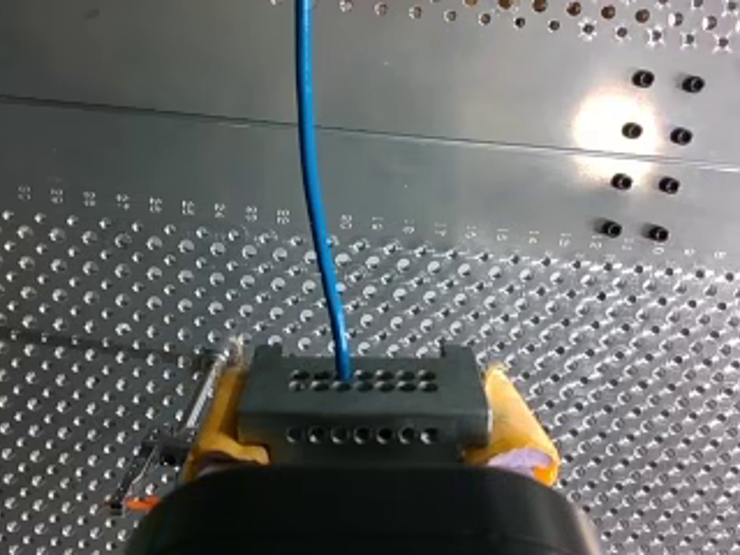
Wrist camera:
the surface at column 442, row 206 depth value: 44.0 centimeters
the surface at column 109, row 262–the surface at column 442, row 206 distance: 21.5 centimeters
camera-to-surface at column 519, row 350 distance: 46.9 centimeters
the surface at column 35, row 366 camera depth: 46.1 centimeters
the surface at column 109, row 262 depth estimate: 44.3 centimeters
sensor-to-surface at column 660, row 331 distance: 46.9 centimeters
